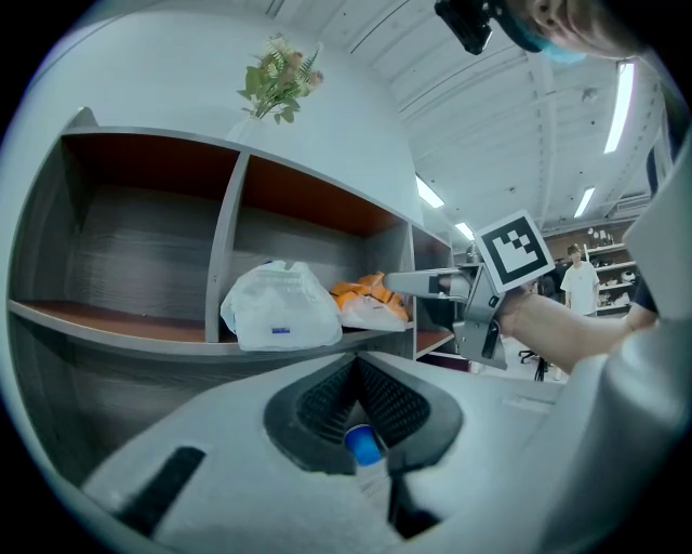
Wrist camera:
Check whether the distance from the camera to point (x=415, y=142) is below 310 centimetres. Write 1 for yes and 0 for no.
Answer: 1
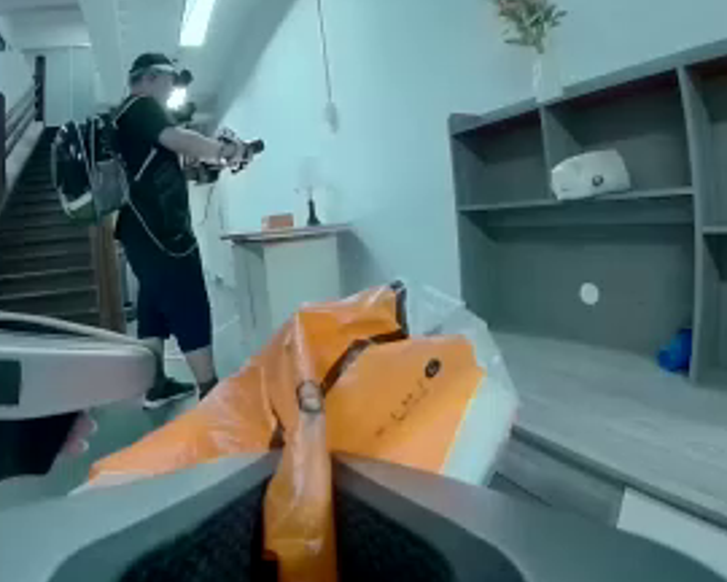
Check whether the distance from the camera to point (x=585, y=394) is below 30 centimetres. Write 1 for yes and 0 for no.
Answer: 0
